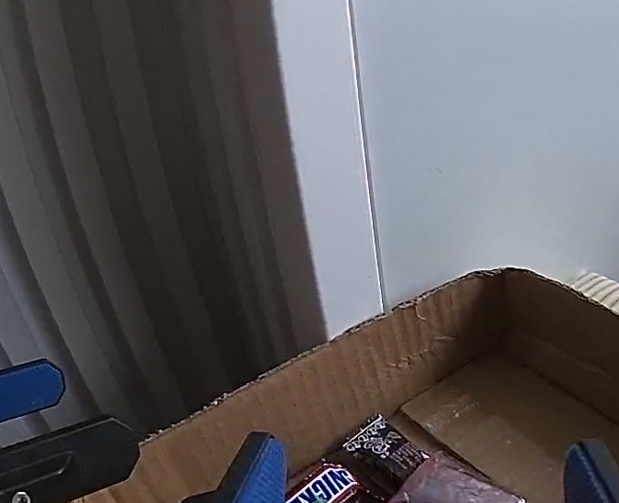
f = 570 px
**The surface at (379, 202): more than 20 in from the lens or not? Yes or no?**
no

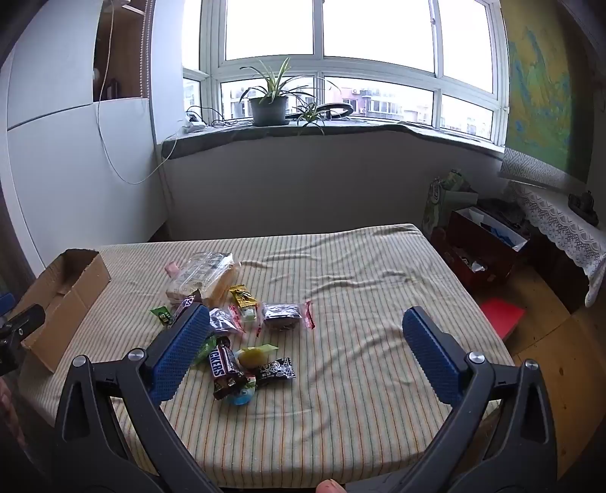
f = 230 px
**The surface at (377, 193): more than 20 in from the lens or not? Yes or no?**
yes

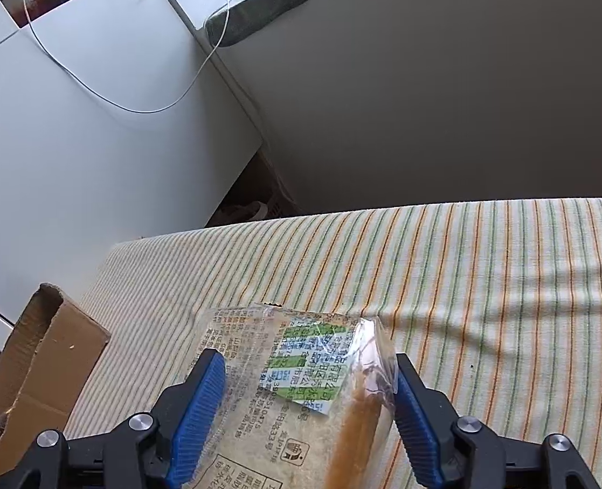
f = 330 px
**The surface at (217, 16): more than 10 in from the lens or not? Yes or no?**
yes

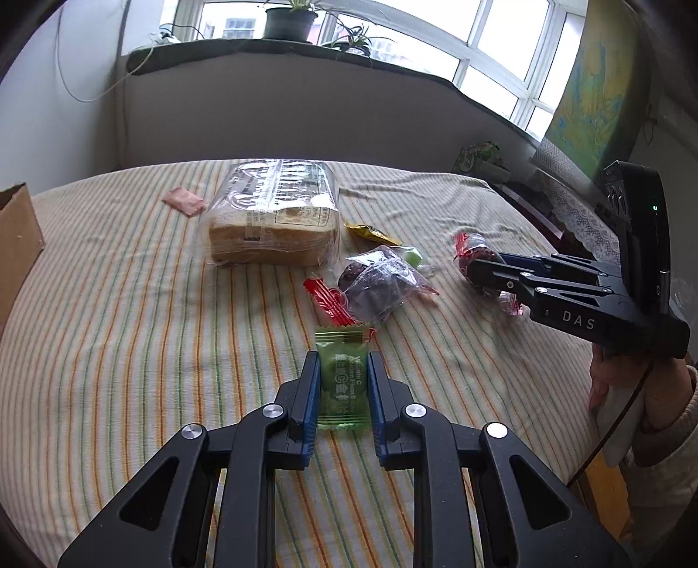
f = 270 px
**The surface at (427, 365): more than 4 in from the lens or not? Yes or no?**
yes

